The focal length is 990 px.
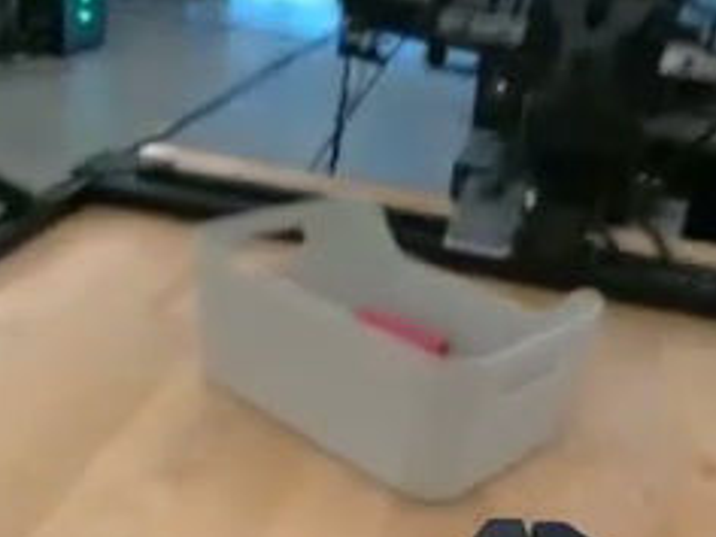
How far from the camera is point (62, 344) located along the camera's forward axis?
0.587 metres

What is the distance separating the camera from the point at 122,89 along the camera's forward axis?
4.567 metres

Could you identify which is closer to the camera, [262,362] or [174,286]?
[262,362]

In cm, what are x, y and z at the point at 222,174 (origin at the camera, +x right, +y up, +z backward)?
(-11.2, 7.7, -85.4)

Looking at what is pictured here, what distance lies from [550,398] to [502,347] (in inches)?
2.46

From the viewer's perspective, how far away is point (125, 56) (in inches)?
203.33

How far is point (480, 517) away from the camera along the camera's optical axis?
18.29 inches

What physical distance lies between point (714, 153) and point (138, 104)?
3.668 m

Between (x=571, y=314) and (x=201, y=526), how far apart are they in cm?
21.6

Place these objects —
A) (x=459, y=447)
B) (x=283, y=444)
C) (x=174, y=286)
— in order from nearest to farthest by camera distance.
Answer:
1. (x=459, y=447)
2. (x=283, y=444)
3. (x=174, y=286)

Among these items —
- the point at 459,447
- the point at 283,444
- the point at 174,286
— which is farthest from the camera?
the point at 174,286

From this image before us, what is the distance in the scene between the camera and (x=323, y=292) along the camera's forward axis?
0.622 metres

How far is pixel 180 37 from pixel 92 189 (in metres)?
4.987

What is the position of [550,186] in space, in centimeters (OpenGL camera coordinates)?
(14.2, 5.9, -72.3)

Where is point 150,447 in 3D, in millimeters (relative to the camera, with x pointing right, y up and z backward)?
(-103, -90, -493)

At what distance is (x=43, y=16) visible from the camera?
15.253ft

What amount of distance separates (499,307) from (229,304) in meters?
0.153

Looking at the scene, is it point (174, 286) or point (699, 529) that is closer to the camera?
point (699, 529)

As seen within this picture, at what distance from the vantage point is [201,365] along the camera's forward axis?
580 mm

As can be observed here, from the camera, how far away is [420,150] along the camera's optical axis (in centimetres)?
360.0

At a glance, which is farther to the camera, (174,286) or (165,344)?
(174,286)

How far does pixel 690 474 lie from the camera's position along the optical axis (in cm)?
51.9

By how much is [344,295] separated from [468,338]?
0.090m
